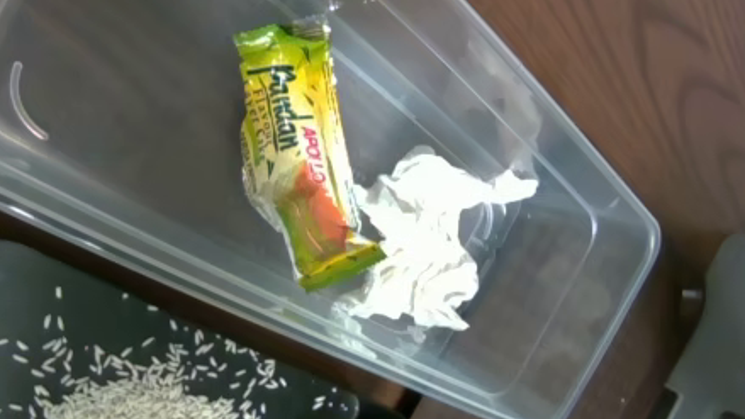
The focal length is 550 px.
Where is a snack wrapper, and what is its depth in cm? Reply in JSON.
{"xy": [299, 182], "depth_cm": 27.1}
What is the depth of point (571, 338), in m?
0.306
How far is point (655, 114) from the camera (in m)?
0.438
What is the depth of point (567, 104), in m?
0.385
